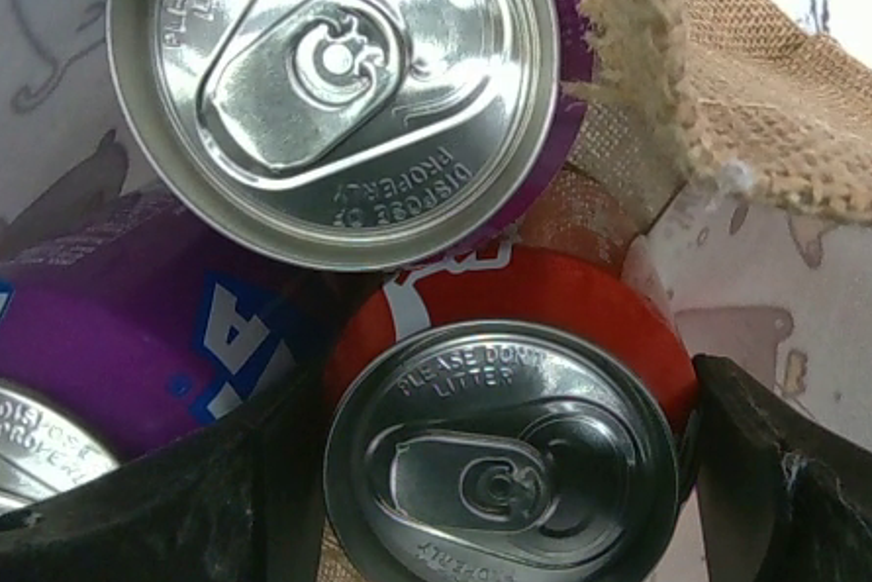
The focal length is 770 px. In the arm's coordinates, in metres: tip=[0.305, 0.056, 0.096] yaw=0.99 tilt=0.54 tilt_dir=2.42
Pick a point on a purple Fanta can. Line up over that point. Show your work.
Purple Fanta can: pixel (142, 324)
Spot straight below the gripper: (517, 368)
Error right in the picture ≈ -0.054 m
Error up in the picture ≈ 0.024 m
Picture right, in the arm's axes = (cos(yaw), sin(yaw)) = (cos(0.99), sin(0.99)) = (0.549, 0.836)
Picture up, in the arm's axes = (-sin(yaw), cos(yaw)) = (-0.836, 0.549)
Move = error right · picture right + error up · picture up = -0.054 · (0.549, 0.836) + 0.024 · (-0.836, 0.549) = (-0.050, -0.032) m
Goal = tip + move = (0.305, 0.056) + (-0.050, -0.032) = (0.255, 0.024) m
Distance to move = √((-0.050)² + (-0.032)²) = 0.059 m
Already lined up (within 0.02 m)? 0.059 ≥ 0.02, so no
